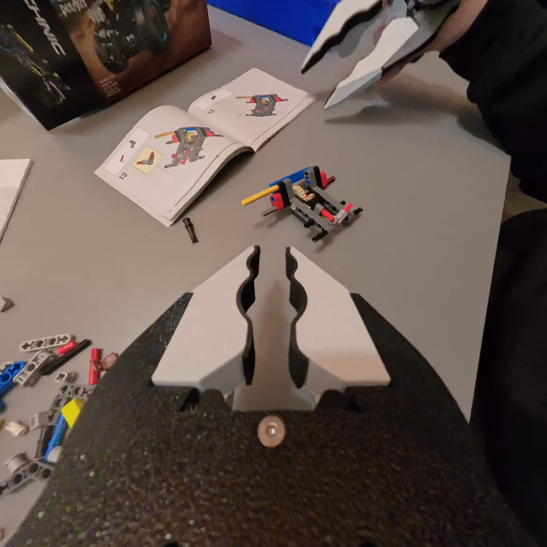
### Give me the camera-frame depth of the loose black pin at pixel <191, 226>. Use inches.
It's about 8.2in away.

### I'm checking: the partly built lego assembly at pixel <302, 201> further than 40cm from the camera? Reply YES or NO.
NO

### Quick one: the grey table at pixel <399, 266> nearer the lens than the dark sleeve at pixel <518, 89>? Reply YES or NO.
YES

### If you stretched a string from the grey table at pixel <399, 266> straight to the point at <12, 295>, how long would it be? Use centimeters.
Roughly 32.0cm.

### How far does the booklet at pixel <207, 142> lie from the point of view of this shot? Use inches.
Maybe 9.0in.

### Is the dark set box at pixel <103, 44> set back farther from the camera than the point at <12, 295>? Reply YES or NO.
YES

